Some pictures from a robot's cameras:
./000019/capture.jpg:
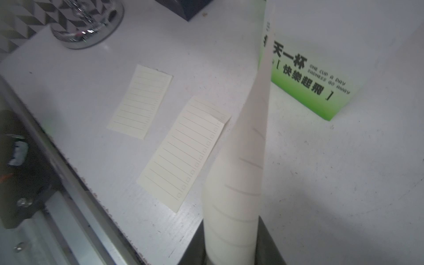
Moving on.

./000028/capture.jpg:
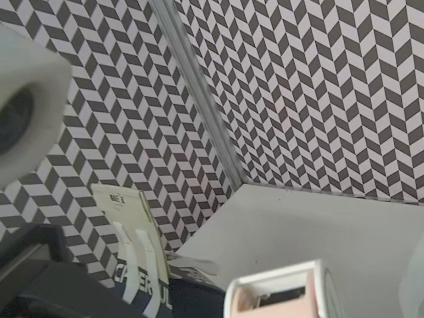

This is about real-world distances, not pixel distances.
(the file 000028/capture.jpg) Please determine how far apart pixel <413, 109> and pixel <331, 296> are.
around 47.9 centimetres
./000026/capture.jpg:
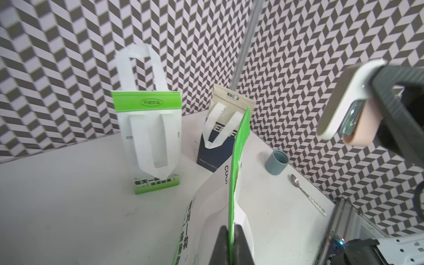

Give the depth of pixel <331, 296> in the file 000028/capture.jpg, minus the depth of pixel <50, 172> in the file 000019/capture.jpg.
-11.6 centimetres
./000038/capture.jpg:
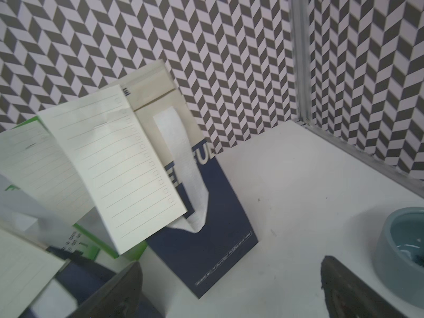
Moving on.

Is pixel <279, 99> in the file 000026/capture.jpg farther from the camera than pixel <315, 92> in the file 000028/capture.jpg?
yes
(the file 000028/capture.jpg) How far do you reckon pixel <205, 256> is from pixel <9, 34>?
around 60.0 centimetres
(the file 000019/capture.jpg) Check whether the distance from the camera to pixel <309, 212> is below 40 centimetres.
yes
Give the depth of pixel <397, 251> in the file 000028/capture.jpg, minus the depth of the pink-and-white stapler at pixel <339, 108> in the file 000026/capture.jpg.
36.4 centimetres
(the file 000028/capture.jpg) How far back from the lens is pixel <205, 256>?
around 66.6 centimetres
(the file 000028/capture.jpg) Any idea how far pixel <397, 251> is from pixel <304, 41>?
around 32.4 centimetres
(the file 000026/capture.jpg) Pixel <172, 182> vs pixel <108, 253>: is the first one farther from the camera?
yes
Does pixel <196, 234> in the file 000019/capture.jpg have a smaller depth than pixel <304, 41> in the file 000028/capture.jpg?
yes
